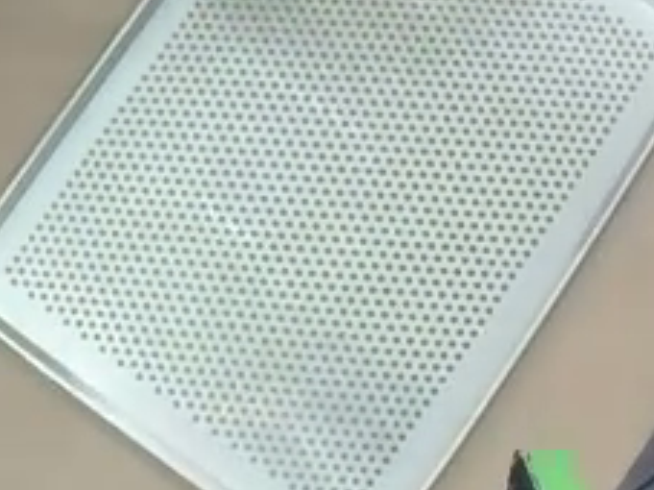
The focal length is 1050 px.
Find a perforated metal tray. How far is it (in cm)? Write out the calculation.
Location: (329, 180)
Edge pixels: (129, 23), (542, 316)
Span in pixels = √((542 - 129)² + (316 - 23)²) = 506 px
True span ≈ 30.9 cm
Depth = focal length · true span / span in pixels = 1050 · 30.9 / 506 = 64.1 cm
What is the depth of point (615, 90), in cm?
60.5
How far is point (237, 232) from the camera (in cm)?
62.1
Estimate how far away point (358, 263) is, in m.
0.61
